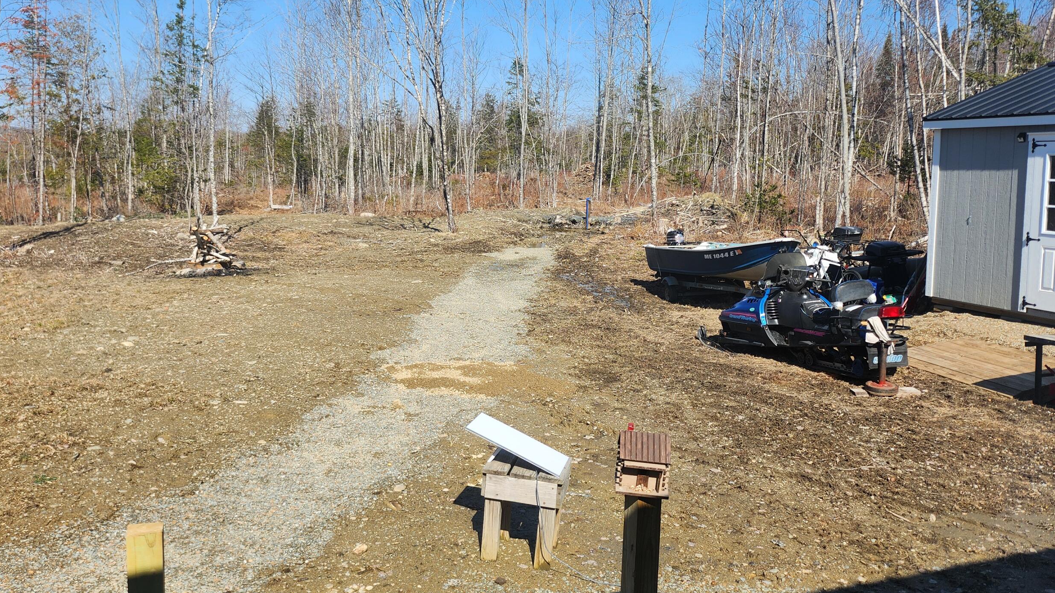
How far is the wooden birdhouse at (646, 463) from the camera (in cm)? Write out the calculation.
Edges: (641, 432), (641, 496)
Physical size: about 22.2 cm
Size in the image = 496 - 432 = 64 px
Focal length: about 890 px
Distance from the camera = focal length * physical size / size in the image = 890 * 22.2 / 64 = 308.7 cm
